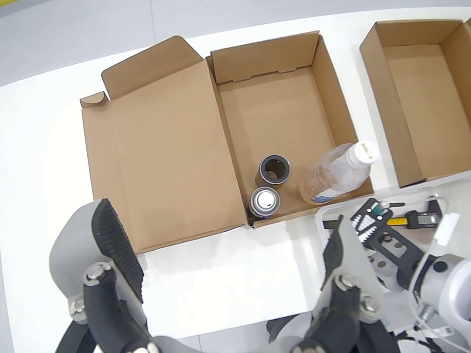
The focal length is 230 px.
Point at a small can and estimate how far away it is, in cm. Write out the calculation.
Location: (263, 204)
Opposite edges: (263, 186), (263, 219)
Apparent size = 219 − 186 = 33 px
Actual size ≈ 4.8 cm
Distance from the camera = focal length × actual size ÷ apparent size = 230 × 4.8 ÷ 33 = 33.5 cm
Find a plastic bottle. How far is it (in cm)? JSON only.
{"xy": [345, 168], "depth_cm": 27.8}
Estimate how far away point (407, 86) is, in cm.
45.5
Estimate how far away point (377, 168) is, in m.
0.437
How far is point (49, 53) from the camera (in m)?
1.355
